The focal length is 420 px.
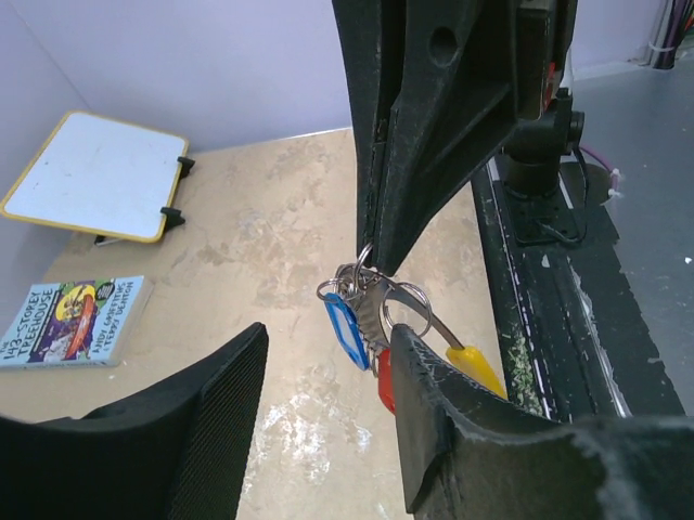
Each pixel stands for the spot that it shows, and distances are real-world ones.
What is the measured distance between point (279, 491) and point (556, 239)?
0.413 metres

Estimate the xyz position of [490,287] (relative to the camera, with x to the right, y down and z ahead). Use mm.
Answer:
(164, 29, 501)

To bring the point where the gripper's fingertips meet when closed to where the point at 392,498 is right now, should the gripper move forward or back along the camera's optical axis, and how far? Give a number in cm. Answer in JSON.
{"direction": "forward", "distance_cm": 22.5}

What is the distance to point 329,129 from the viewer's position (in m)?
0.845

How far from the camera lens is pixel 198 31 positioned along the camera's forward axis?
28.35 inches

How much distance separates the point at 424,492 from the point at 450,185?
112mm

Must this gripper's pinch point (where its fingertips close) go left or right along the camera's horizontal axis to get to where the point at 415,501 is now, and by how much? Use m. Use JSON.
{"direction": "right", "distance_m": 0.023}

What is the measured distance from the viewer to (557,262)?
488mm

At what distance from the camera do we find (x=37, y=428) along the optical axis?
0.040 m

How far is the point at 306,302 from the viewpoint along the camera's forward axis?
0.538 m

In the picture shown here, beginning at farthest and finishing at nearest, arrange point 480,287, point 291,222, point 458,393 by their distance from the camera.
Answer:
point 291,222, point 480,287, point 458,393

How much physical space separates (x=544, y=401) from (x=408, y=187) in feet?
1.129

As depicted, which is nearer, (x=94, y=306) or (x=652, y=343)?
(x=652, y=343)

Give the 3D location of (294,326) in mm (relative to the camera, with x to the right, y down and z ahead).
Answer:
(-71, 77, 517)

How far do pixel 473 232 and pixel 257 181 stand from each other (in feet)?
1.261

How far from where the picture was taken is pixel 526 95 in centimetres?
15.4

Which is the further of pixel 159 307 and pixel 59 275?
pixel 59 275

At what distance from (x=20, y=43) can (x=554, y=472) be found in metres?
0.978

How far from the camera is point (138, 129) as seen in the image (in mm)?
802

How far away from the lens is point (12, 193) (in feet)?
1.982

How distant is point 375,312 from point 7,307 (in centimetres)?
71.7

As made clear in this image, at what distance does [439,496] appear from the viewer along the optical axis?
0.074 meters

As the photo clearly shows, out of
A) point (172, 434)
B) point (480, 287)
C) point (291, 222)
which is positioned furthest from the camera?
point (291, 222)

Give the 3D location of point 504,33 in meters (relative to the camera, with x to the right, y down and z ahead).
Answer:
(0.046, -0.070, 0.126)

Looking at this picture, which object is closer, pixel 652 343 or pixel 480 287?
pixel 652 343

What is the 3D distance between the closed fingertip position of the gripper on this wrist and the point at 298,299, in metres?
0.400

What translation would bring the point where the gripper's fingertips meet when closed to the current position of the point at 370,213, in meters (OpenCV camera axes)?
(0.014, -0.043, 0.002)
